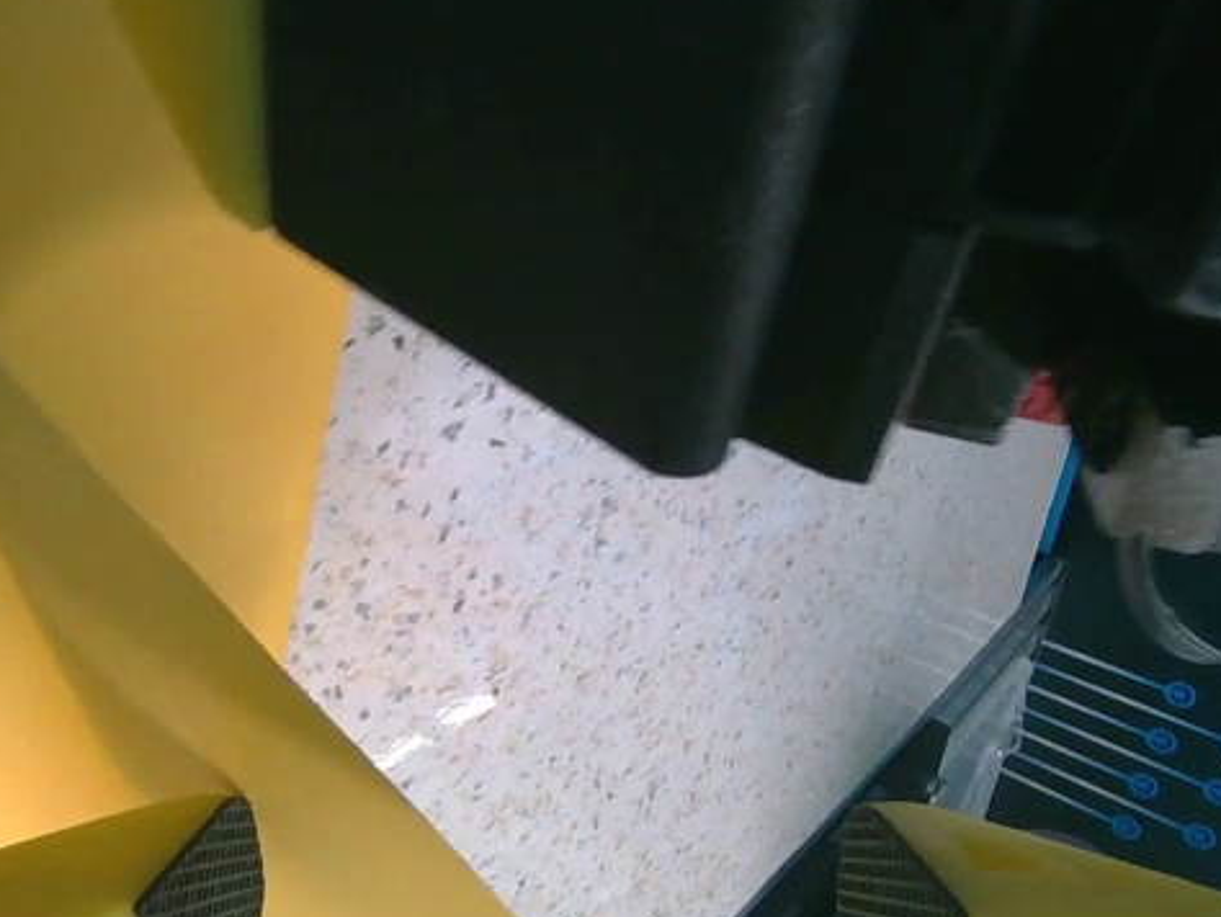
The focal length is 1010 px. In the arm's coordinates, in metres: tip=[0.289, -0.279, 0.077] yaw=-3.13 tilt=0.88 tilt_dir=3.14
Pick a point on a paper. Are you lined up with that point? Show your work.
Paper: pixel (114, 351)
Spot straight below the gripper: (229, 634)
Error right in the image ≈ 0.000 m
Error up in the image ≈ 0.033 m
Image right, in the arm's axes = (cos(yaw), sin(yaw)) = (cos(-3.13), sin(-3.13)) = (-1.000, -0.012)
Image up, in the arm's axes = (-sin(yaw), cos(yaw)) = (0.012, -1.000)
Move = error right * image right + error up * image up = 0.000 * (-1.000, -0.012) + 0.033 * (0.012, -1.000) = (0.000, -0.033) m
Target = tip + move = (0.289, -0.279) + (0.000, -0.033) = (0.289, -0.312) m
Distance to move = sqrt(0.000^2 + (-0.033)^2) = 0.033 m
Lined up (within 0.02 m)? 0.033 >= 0.02, so no
